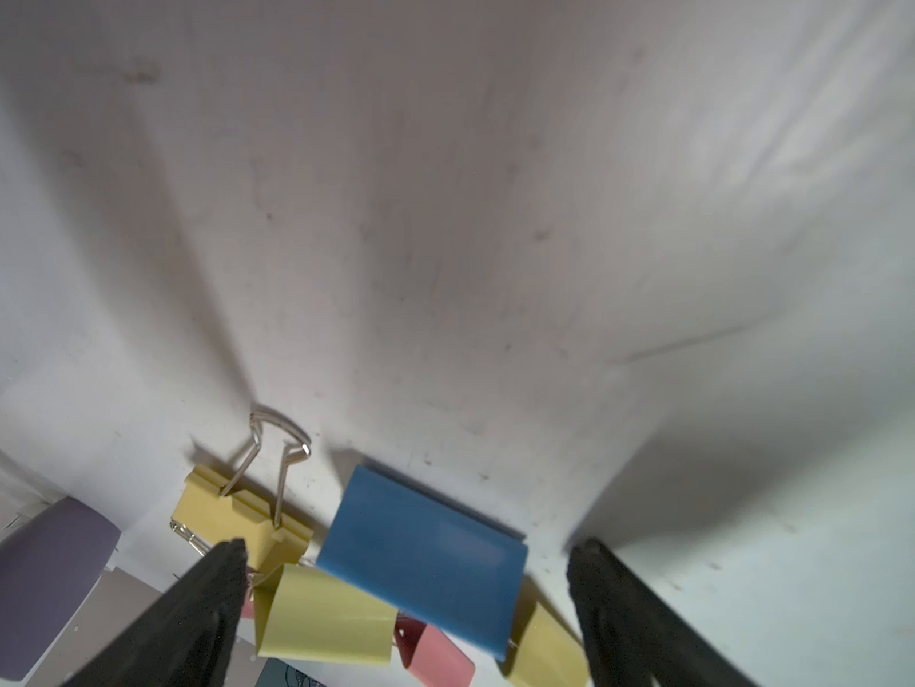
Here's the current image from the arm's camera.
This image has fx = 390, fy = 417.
Relative to the gripper's current aim, how far over and up or down is the yellow clip @ (321, 621)?
Answer: Left 3.1 cm; down 5.7 cm
Sideways move to line up with the pink clip @ (435, 662), please.
Answer: Right 1.3 cm
Which one, up or down in the camera frame, makes the tool point straight at the pink clip @ (435, 662)?
Answer: Down
